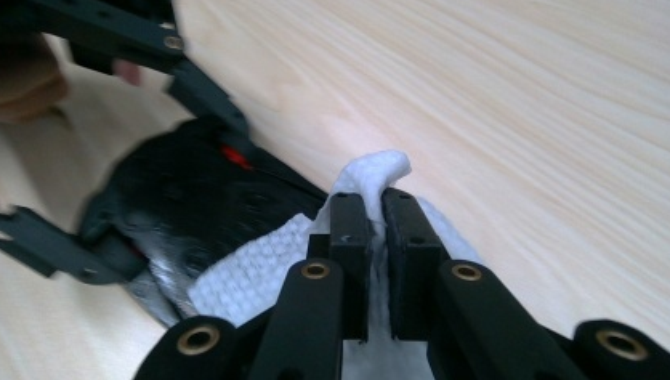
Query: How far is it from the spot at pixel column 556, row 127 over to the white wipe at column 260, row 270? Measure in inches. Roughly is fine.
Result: Roughly 7 inches
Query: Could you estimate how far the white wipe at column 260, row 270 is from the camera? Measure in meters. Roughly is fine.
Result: Roughly 0.09 meters
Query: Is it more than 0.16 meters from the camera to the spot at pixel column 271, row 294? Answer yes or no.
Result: No
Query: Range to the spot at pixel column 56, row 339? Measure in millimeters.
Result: Roughly 134 millimeters
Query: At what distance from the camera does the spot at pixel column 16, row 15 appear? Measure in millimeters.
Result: Roughly 115 millimeters
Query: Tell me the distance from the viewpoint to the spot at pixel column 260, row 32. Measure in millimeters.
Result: Roughly 228 millimeters
